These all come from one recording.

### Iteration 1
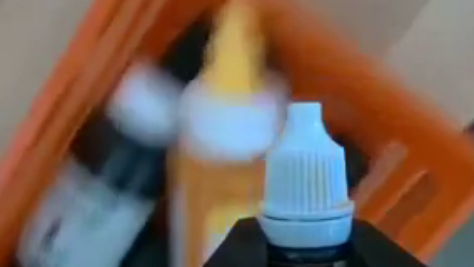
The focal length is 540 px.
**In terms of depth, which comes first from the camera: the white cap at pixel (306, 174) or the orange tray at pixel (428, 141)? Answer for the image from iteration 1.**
the white cap


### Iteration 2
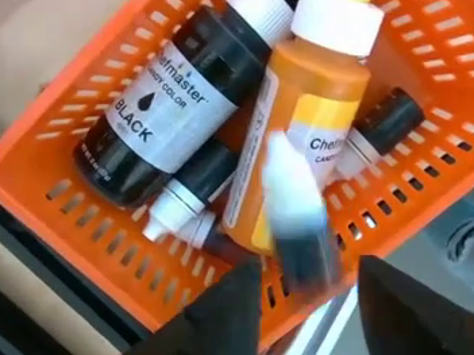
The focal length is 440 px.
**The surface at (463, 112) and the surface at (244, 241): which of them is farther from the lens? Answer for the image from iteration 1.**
the surface at (463, 112)

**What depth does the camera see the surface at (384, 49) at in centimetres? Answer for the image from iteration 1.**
approx. 19.3 centimeters

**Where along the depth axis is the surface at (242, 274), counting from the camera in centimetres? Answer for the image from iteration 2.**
approx. 9.3 centimeters

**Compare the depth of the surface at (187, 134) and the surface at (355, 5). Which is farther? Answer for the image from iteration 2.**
the surface at (187, 134)

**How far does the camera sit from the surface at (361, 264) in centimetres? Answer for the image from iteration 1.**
approx. 8.4 centimeters

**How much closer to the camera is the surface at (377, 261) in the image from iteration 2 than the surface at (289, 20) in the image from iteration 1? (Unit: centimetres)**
4.5 centimeters

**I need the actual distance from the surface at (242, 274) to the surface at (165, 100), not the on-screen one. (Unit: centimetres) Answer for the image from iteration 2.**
approx. 8.9 centimeters

